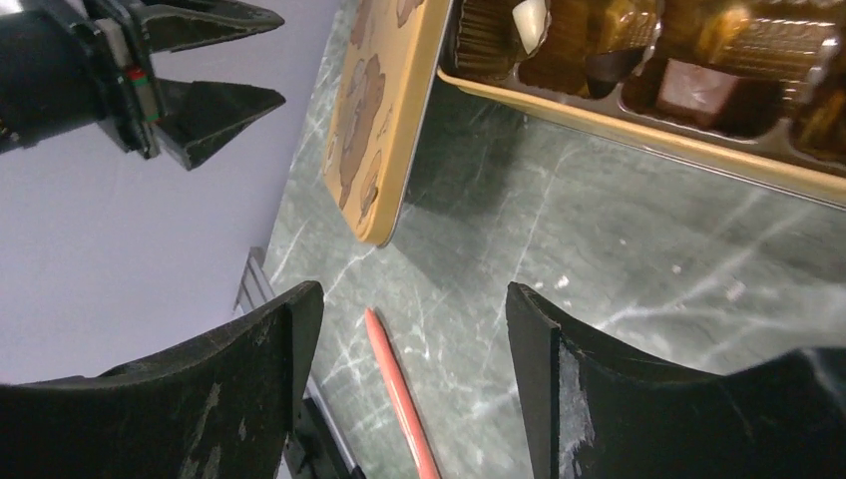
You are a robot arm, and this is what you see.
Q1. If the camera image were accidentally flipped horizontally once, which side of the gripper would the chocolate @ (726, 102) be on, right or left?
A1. Left.

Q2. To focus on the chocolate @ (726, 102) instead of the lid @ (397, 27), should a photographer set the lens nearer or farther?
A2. Nearer.

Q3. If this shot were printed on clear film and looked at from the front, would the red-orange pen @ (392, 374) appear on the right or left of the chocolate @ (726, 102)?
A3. Left.

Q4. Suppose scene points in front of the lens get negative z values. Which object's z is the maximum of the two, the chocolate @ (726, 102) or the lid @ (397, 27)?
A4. The chocolate.

